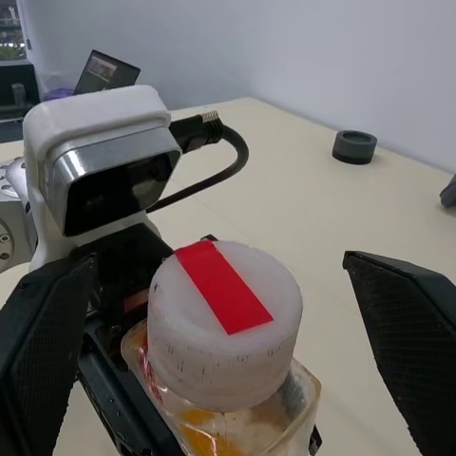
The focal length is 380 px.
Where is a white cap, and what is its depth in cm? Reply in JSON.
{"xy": [222, 370], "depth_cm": 8.3}
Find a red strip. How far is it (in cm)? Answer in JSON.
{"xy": [237, 308], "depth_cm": 8.8}
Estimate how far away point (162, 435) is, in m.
0.103
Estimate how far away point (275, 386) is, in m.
0.093
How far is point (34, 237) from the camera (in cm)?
18.9
